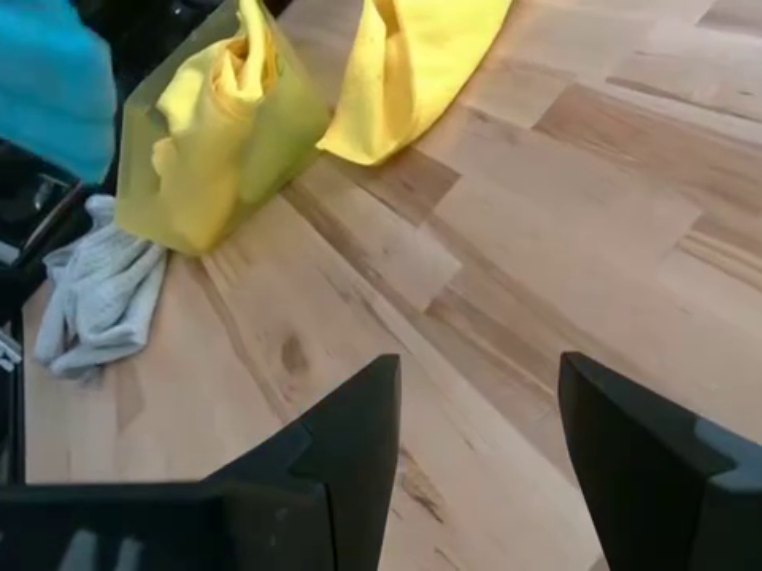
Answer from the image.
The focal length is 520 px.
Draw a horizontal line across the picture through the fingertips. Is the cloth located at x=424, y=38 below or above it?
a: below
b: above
b

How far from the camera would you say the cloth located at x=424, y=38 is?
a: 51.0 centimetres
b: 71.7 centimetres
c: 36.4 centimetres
c

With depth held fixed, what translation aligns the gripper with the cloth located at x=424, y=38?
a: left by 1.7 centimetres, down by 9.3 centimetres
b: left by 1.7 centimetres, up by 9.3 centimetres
b

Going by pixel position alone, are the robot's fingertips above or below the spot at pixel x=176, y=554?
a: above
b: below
a

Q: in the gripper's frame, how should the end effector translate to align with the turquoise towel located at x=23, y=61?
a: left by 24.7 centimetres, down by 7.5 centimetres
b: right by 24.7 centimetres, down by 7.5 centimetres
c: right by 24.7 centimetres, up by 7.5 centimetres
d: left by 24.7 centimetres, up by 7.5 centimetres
d

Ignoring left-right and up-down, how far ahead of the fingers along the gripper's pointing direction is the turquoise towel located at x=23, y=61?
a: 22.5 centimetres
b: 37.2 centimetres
a

